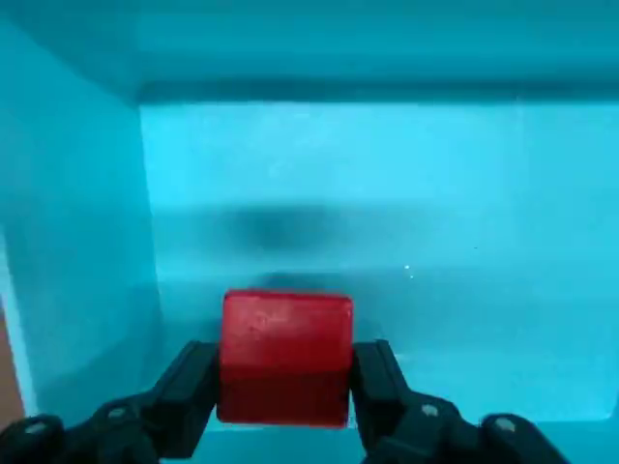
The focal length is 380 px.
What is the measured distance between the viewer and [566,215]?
8.71 inches

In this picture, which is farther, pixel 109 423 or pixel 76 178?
pixel 76 178

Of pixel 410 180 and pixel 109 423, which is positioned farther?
pixel 410 180

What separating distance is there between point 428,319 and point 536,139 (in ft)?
0.400

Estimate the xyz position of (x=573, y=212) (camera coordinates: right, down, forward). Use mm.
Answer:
(155, -14, 221)

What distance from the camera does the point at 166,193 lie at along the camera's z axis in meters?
0.210

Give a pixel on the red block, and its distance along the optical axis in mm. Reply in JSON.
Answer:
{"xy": [287, 357], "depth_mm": 125}

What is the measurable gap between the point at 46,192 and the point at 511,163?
0.740ft

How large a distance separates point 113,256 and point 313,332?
0.110 meters

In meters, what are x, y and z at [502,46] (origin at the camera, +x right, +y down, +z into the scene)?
(0.078, -0.078, 0.153)

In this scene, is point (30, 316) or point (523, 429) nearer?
point (523, 429)

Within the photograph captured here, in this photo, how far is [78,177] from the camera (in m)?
0.151

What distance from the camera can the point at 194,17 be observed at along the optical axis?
4.79 inches

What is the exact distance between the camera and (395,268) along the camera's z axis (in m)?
0.224

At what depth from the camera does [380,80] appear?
0.644 ft

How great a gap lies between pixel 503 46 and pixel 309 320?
0.445ft

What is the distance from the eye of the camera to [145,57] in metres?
0.156

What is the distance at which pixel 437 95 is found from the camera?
0.203m
